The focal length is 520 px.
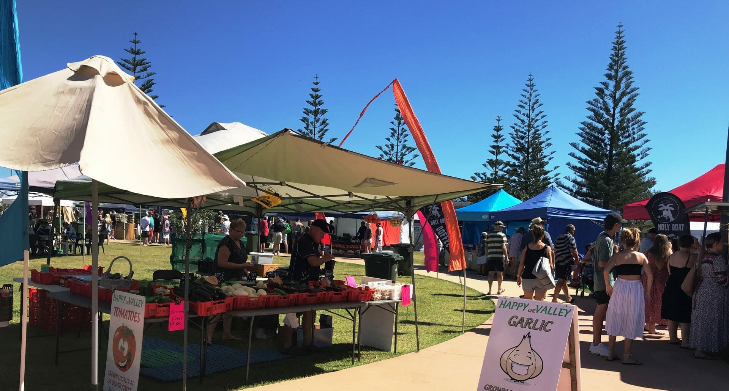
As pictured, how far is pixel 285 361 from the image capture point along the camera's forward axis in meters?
5.62

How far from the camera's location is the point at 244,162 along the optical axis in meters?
5.34

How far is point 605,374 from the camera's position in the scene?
5406 millimetres

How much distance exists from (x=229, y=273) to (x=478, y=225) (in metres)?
16.8

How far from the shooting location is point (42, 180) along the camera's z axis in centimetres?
812

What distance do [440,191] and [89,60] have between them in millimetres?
3899

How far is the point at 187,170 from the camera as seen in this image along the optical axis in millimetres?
3162

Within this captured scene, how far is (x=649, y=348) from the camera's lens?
6.72m

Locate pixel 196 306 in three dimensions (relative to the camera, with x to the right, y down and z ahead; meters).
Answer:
(-1.41, 0.93, 4.37)

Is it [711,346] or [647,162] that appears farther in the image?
[647,162]

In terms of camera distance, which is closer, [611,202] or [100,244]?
[100,244]

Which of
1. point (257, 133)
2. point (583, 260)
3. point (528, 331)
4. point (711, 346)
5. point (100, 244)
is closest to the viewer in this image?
point (528, 331)

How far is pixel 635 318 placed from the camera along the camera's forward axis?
5.61 meters

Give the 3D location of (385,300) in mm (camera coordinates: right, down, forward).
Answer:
(237, 1199, 5977)

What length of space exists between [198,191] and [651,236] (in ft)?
29.1

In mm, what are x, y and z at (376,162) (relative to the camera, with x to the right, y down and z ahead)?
(114, -324, 5129)

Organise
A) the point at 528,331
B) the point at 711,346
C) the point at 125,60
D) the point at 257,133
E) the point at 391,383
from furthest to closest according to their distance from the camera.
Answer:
the point at 125,60
the point at 257,133
the point at 711,346
the point at 391,383
the point at 528,331

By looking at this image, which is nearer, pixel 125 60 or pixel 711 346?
pixel 711 346

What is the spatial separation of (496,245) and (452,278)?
483 centimetres

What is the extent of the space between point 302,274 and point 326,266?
79 centimetres

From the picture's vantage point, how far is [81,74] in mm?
3404

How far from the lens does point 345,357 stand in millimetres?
5918

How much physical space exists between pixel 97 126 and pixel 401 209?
14.8 ft
